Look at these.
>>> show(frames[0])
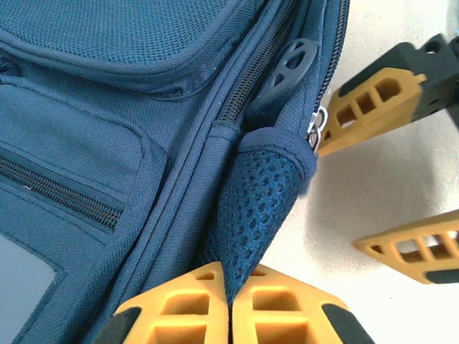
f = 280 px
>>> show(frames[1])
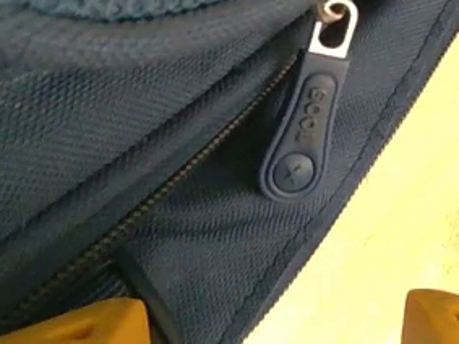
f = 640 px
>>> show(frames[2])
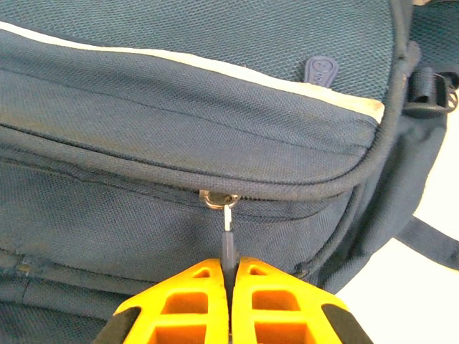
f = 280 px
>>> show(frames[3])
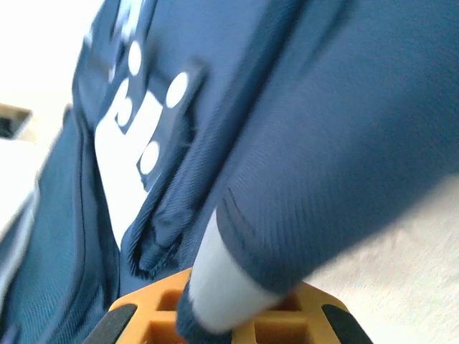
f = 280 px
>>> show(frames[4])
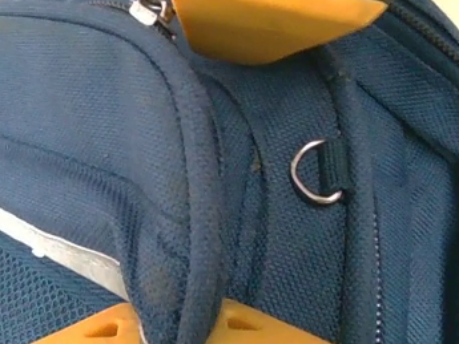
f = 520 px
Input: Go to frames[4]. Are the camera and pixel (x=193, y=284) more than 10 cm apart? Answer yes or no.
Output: No.
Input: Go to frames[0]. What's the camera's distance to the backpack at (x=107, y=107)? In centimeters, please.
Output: 13
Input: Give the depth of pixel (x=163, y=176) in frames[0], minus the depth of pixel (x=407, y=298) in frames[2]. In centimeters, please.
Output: -6
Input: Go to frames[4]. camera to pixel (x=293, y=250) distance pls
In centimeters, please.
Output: 11
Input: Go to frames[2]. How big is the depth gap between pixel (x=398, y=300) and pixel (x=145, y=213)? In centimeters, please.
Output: 7
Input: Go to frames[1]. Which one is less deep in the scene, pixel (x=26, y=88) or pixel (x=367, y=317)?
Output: pixel (x=26, y=88)
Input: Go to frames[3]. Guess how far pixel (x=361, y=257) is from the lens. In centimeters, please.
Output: 15
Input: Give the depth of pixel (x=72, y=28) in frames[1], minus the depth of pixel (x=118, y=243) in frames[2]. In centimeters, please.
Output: -5
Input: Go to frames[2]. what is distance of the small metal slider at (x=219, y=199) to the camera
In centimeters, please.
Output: 9
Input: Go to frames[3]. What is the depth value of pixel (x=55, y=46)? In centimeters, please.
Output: 46
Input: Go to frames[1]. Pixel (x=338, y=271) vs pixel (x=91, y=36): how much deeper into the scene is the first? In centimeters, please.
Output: 12
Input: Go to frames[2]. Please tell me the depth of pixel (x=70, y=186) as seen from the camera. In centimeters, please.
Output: 10
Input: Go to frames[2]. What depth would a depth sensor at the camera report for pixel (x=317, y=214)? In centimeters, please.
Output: 11
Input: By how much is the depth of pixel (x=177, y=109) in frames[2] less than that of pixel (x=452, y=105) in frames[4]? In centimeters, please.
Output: 4
